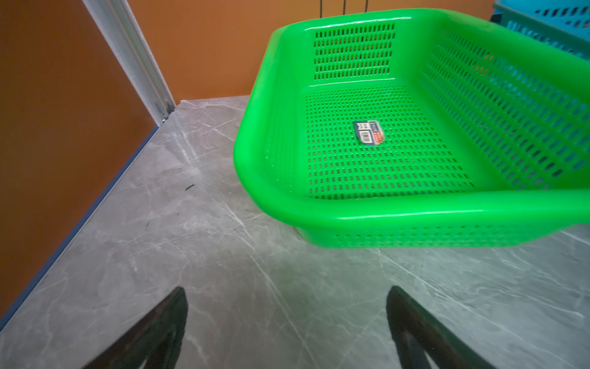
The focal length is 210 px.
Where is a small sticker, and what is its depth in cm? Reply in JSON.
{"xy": [367, 128], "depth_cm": 29.0}
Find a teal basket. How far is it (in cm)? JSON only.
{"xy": [529, 18], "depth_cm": 23.4}
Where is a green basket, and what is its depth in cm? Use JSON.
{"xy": [476, 174], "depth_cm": 21.9}
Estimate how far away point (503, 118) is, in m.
0.201
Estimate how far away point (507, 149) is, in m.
0.195
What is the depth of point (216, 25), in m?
0.365
